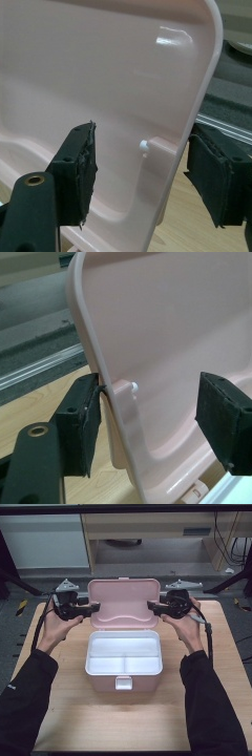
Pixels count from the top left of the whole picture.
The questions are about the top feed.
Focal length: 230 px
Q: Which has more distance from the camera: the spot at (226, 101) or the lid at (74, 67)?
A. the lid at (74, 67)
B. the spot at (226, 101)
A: B.
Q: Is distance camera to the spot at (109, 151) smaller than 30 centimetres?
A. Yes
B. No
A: A.
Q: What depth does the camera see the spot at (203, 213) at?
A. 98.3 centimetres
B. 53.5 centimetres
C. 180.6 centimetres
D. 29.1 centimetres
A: D.
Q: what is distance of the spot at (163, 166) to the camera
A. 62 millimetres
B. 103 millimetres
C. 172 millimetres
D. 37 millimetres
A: B.
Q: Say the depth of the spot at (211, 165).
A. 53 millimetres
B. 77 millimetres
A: B.
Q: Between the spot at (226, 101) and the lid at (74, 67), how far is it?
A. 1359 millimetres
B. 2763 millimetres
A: A.
